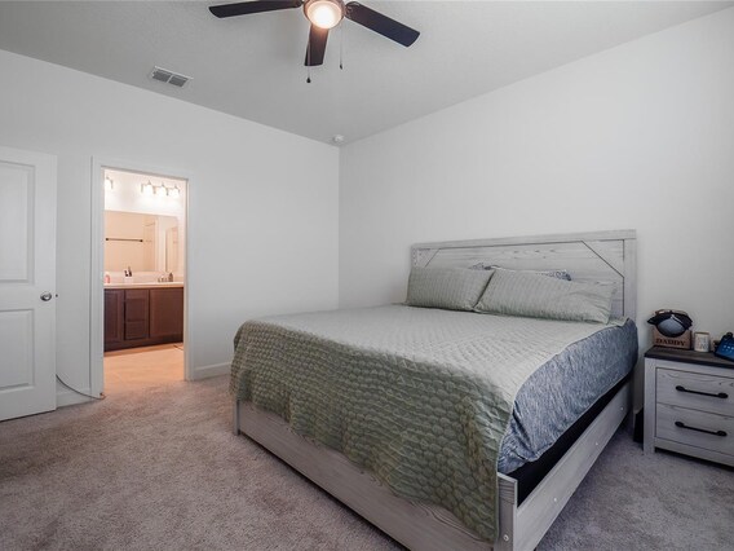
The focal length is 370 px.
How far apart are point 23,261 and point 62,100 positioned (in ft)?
4.10

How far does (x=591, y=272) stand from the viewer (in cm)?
263

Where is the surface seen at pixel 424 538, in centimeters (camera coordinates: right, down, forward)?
(19, 89, 126)

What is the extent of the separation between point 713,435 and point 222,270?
148 inches

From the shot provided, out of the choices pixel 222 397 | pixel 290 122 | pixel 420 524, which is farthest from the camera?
pixel 290 122

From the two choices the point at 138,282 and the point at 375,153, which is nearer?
the point at 375,153

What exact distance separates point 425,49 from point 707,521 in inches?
116

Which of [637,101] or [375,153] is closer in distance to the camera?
[637,101]

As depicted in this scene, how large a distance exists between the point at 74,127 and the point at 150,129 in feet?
1.75

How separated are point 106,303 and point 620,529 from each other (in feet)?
16.9

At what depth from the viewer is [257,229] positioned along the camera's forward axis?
3973mm

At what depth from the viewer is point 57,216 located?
2829mm

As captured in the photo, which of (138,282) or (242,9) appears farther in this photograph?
(138,282)

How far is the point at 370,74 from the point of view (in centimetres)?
292

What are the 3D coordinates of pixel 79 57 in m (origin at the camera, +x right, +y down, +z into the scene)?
(-2.07, -1.57, 2.71)

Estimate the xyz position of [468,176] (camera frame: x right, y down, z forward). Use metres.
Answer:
(0.92, -0.90, 3.38)

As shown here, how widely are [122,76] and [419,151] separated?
262 cm

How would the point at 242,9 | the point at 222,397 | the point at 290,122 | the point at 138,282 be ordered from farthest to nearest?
the point at 138,282, the point at 290,122, the point at 222,397, the point at 242,9

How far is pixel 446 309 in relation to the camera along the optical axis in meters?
2.89

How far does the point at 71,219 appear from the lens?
2893 mm

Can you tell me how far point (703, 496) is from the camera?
5.54 ft

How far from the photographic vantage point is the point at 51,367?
2.74 m

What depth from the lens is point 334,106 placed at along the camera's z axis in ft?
11.5
